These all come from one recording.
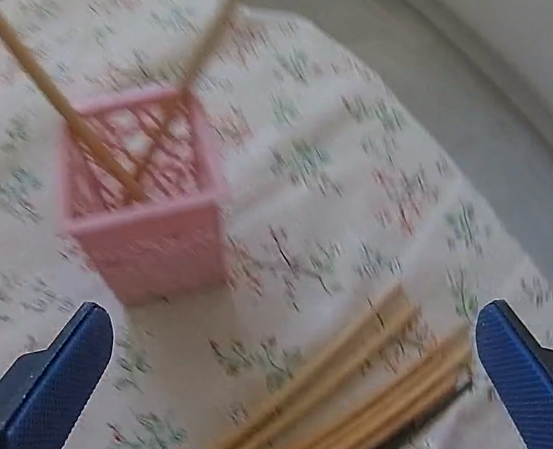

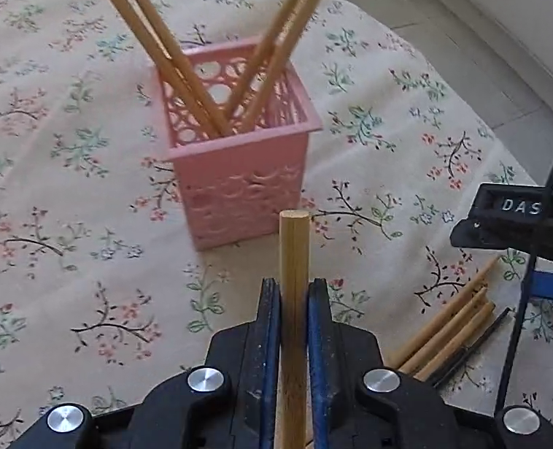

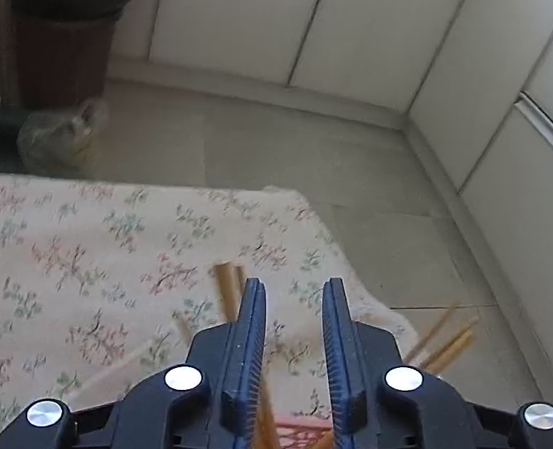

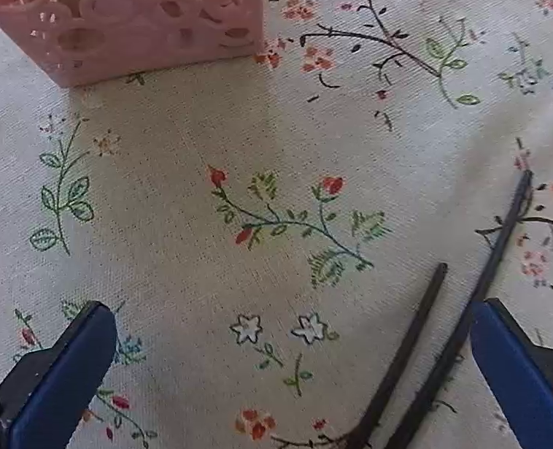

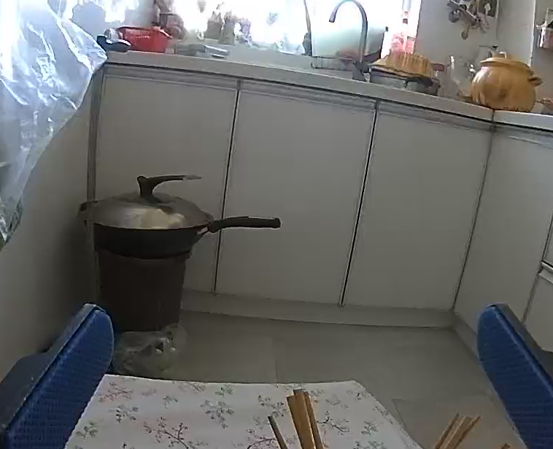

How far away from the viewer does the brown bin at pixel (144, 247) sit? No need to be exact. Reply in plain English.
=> About 101 centimetres.
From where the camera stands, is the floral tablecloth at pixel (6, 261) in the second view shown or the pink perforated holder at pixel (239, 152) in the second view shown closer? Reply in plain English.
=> The pink perforated holder is in front.
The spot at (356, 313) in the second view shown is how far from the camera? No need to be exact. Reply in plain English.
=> Its depth is about 27 centimetres.
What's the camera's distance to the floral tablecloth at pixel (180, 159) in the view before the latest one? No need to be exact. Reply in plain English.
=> Estimated at 12 centimetres.
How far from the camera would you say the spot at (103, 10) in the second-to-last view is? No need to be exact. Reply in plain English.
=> Roughly 9 centimetres.
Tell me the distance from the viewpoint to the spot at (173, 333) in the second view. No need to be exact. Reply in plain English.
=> Roughly 26 centimetres from the viewpoint.
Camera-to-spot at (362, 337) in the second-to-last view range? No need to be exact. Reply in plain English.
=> I'd say 12 centimetres.
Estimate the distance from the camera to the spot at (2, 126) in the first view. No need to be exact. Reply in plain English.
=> Somewhere near 31 centimetres.
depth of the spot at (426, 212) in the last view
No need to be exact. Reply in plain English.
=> The depth is 136 centimetres.
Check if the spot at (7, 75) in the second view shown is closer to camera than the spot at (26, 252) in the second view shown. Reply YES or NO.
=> NO.
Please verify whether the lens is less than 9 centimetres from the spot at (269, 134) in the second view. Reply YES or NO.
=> NO.
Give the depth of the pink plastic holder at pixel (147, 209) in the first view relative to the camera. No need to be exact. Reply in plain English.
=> 19 centimetres, roughly.
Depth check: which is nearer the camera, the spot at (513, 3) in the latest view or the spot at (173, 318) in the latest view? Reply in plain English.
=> The spot at (173, 318) in the latest view is closer to the camera.
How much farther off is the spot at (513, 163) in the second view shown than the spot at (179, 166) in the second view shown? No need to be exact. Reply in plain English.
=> My estimate is 13 centimetres.
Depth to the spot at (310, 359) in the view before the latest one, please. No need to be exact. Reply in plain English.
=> I'd estimate 12 centimetres.
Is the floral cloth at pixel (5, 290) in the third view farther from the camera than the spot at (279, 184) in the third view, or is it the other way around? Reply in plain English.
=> It would be the spot at (279, 184) in the third view.
